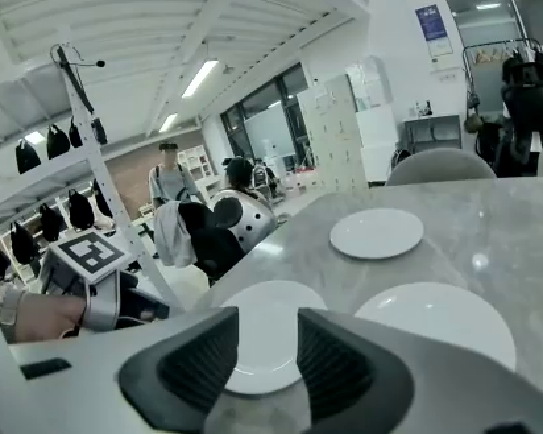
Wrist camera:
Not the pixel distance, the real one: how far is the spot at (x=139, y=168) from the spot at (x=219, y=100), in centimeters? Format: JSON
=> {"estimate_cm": 261.4}
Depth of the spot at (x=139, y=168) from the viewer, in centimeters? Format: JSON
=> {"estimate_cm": 435.0}
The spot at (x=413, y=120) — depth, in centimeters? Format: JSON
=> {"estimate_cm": 202.8}
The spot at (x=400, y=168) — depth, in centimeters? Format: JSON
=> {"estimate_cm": 49.2}
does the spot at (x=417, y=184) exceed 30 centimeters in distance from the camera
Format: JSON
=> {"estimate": true}
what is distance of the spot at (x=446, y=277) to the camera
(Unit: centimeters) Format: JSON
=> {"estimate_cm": 18.8}
